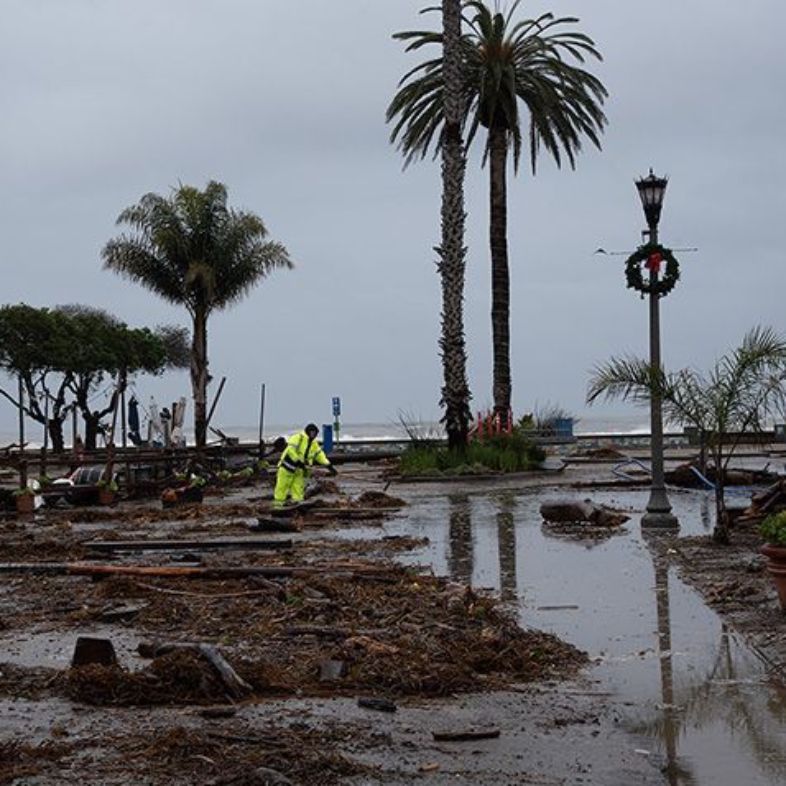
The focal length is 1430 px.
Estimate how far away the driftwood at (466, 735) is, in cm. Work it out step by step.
Endpoints: (432, 737), (500, 734)
Physical size ≈ 34.1 cm
Apparent size = √((500 - 432)² + (737 - 734)²) = 68 px
Distance = focal length × physical size / apparent size = 1430 × 34.1 / 68 = 717.1 cm
